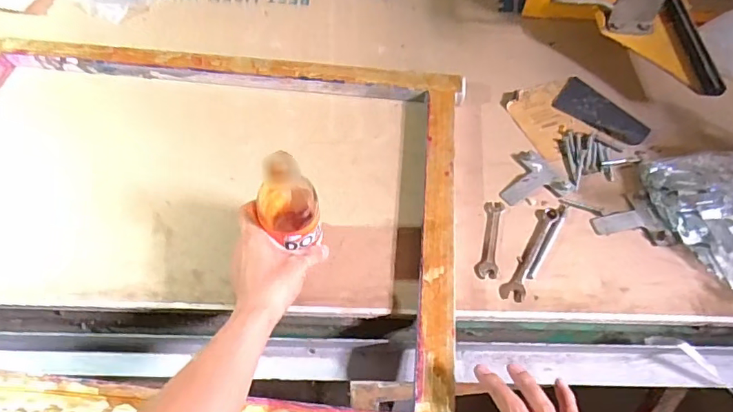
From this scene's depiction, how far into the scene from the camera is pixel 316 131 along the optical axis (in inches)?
28.31

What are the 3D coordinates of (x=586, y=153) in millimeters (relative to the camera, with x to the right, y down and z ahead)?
(308, -74, 692)

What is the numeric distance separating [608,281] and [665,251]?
0.297 ft

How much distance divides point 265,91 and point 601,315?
546mm

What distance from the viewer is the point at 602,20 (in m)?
0.763

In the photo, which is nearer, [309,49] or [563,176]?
[563,176]

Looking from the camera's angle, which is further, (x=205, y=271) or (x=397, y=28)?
(x=397, y=28)

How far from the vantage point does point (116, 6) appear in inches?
33.17

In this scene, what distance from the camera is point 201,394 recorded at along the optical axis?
0.381 metres

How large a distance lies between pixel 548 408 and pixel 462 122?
42.1cm

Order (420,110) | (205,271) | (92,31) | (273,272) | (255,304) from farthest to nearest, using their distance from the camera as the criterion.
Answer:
(92,31) → (420,110) → (205,271) → (273,272) → (255,304)

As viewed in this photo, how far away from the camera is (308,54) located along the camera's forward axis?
0.822 m

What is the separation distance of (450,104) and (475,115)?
4.9 cm

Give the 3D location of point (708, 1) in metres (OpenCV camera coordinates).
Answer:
(0.621, -0.372, 0.898)

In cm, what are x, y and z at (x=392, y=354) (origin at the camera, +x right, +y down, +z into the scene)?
(3.1, 17.6, 58.8)

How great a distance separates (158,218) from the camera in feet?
2.097

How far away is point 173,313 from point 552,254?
1.520 ft

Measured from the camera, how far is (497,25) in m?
0.856

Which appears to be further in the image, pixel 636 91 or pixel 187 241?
pixel 636 91

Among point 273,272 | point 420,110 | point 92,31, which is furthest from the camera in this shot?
point 92,31

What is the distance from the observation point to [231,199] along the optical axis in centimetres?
67.3

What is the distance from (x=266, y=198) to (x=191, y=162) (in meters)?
0.207

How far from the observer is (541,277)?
587mm
